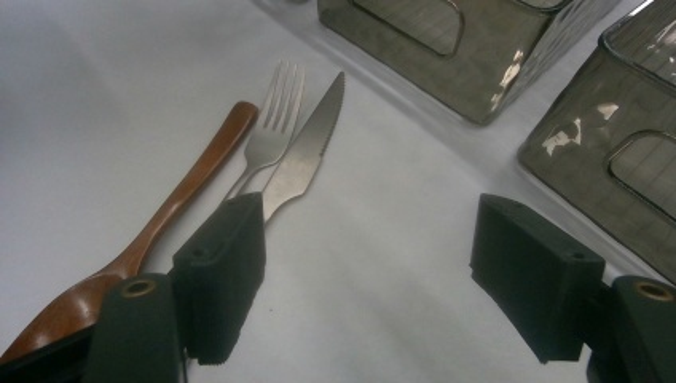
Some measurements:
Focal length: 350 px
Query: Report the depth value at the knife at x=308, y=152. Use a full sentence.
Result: In camera coordinates, the knife at x=308, y=152 has a depth of 20.1 centimetres.
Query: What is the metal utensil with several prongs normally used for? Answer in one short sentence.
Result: It is used for picking up and eating food.
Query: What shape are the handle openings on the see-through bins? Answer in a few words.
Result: Rounded rectangles
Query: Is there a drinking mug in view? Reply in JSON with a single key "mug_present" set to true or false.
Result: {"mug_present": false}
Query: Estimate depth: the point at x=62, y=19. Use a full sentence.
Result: The distance from the camera to the point at x=62, y=19 is 26.2 centimetres.
